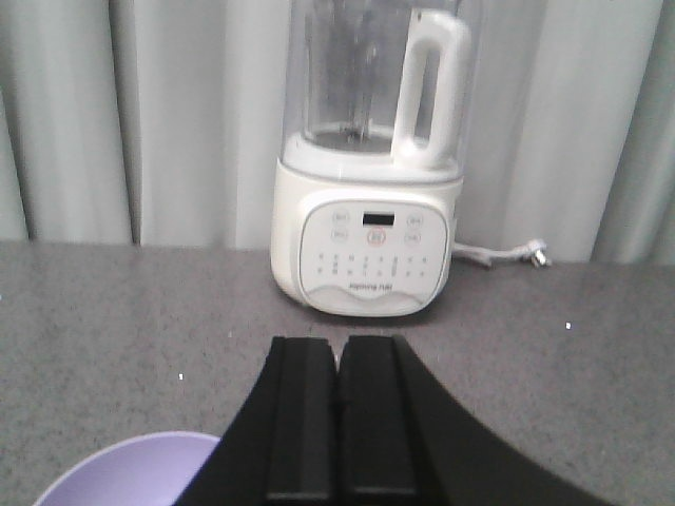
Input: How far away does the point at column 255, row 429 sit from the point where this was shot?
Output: It's 0.082 m away.
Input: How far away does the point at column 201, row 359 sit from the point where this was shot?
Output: It's 0.497 m away.
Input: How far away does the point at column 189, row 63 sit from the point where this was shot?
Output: It's 0.627 m away.
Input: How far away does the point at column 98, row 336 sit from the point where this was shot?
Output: It's 0.518 m away.
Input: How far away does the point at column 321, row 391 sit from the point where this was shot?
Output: It's 0.092 m away.
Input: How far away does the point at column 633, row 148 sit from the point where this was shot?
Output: It's 0.723 m away.
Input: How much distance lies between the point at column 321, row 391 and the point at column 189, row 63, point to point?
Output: 0.608 m or so.
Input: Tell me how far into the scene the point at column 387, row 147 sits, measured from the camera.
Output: I'd estimate 0.556 m.
